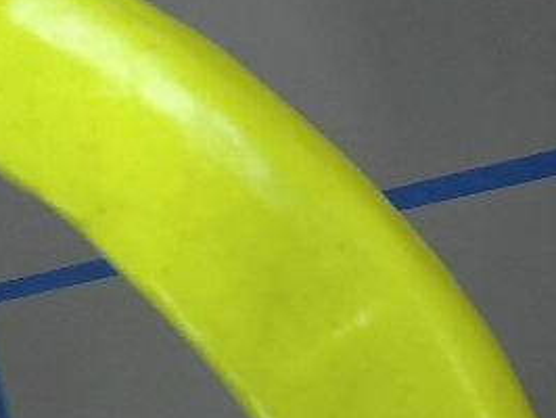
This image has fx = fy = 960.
> I need to know: is the surface at (205, 322) over 200 millimetres from the camera?
no
> I need to know: is the surface at (34, 258) over 1000 millimetres from the camera?
no
> I need to know: is the surface at (237, 414) over 300 millimetres from the camera?
yes
> I need to know: is the surface at (287, 224) over 200 millimetres from the camera?
no
> I need to know: is the surface at (508, 199) over 800 millimetres from the camera?
no
> I need to know: is the surface at (151, 279) over 200 millimetres from the camera?
no
> Tell me if the surface at (364, 128) is nearer to the camera than 600 millimetres.
yes
